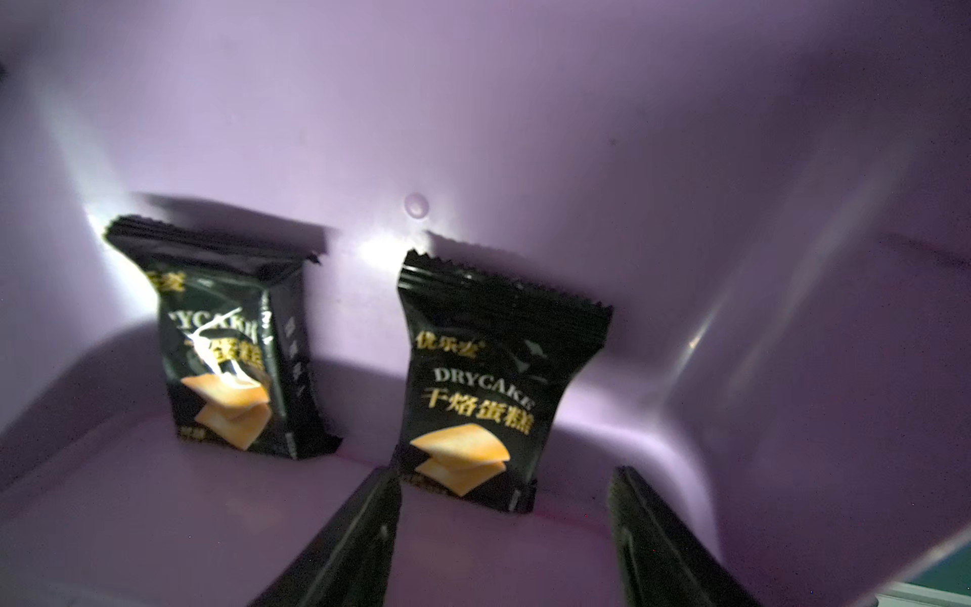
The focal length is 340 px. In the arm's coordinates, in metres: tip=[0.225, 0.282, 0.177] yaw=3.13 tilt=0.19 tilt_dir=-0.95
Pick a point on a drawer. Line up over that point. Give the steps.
Drawer: at (524, 132)
Going straight down, the gripper lands at: (511, 423)
Offset right in the image: about 0.002 m
Offset up in the image: about 0.090 m
Image right, in the arm's axes = (cos(yaw), sin(yaw)) = (cos(3.13), sin(3.13)) = (-1.000, 0.012)
Image up, in the arm's axes = (-sin(yaw), cos(yaw)) = (-0.012, -1.000)
Move = offset right * image right + offset up * image up = 0.002 * (-1.000, 0.012) + 0.090 * (-0.012, -1.000) = (-0.003, -0.090) m
Goal = tip + move = (0.225, 0.282) + (-0.003, -0.090) = (0.222, 0.192) m
Length of the move = sqrt((-0.003)^2 + (-0.090)^2) = 0.090 m
Lined up before moving (within 0.02 m)? 0.090 >= 0.02, so no
